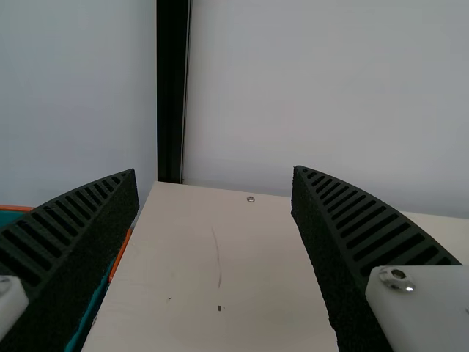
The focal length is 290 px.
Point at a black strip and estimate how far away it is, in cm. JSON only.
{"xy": [173, 14], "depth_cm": 37.1}
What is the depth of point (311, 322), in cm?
33.0
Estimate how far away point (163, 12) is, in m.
0.369
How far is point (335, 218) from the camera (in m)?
0.094
